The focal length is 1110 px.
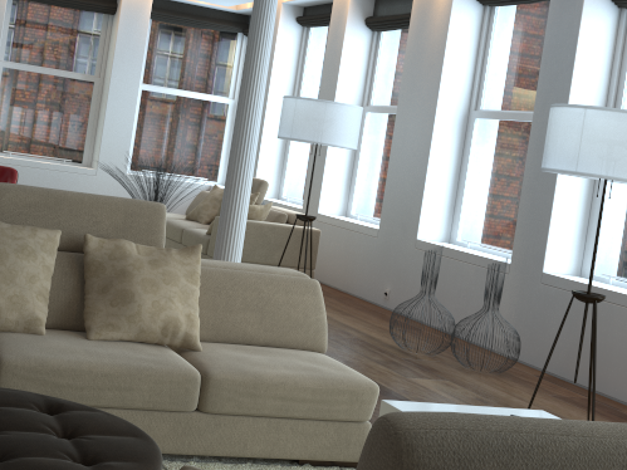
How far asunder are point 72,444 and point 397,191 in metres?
7.17

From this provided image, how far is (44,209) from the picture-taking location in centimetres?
467

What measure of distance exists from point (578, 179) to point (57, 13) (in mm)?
8057

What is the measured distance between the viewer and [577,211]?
817 centimetres

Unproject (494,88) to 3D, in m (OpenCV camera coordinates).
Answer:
(1.53, -1.25, 9.55)

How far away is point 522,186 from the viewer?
9.00 m

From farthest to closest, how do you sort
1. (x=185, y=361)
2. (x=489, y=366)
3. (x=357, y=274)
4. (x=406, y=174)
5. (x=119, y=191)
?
(x=119, y=191) → (x=357, y=274) → (x=406, y=174) → (x=489, y=366) → (x=185, y=361)

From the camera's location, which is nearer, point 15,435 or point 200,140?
point 15,435

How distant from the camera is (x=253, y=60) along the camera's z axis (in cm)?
716

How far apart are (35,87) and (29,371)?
34.1ft

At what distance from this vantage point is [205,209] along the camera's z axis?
11466 mm

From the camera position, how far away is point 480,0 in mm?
9615

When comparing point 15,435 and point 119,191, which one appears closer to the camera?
point 15,435

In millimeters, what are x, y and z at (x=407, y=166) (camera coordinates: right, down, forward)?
(834, -614, 9985)

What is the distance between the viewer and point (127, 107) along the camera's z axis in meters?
14.0

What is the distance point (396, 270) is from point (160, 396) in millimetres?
5916

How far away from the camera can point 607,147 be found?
587 cm

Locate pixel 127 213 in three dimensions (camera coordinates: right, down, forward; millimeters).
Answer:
(-812, -95, 4829)

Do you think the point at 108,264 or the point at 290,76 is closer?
the point at 108,264

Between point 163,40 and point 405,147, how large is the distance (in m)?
5.50

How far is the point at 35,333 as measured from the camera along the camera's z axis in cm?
436

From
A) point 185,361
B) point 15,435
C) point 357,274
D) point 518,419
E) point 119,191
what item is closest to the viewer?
point 518,419

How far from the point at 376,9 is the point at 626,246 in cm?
460
